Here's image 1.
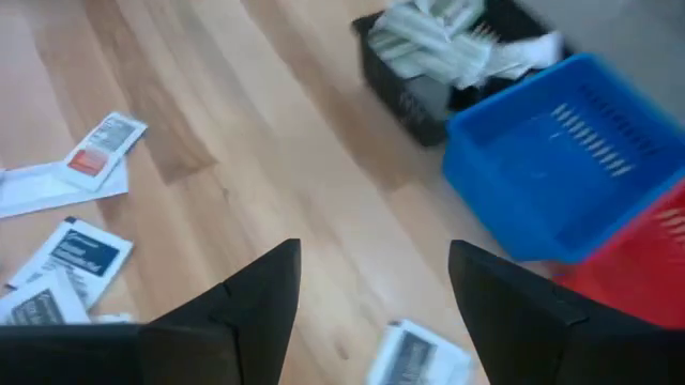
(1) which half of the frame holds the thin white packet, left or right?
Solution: left
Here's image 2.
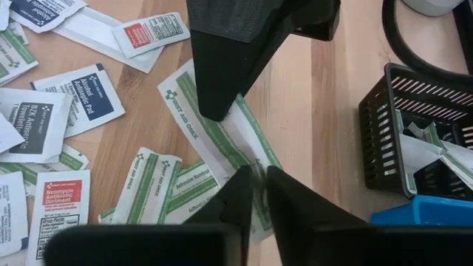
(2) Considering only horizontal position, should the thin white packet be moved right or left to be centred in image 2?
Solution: right
